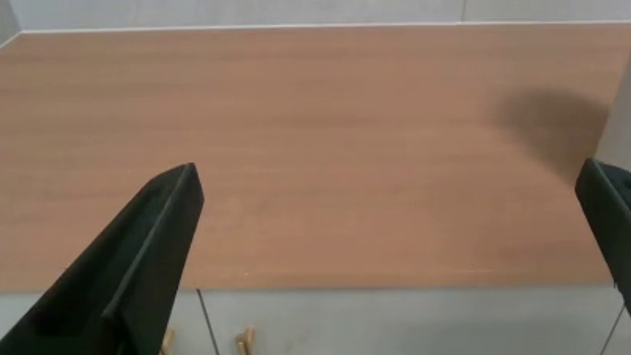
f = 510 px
Looking through the camera, pixel (588,332) is about 480 mm away.
The depth at pixel (541,174) is 524 mm.
Between pixel (399,208) and pixel (94,160), the more distant from the lens is pixel (94,160).
The depth at pixel (544,125) is 606 mm.
Going straight from pixel (399,208) to pixel (588,332) covers 231 mm.
The range from the camera to pixel (249,194) is 527 mm.
Pixel (325,319) has a depth from the camera of 476 mm.
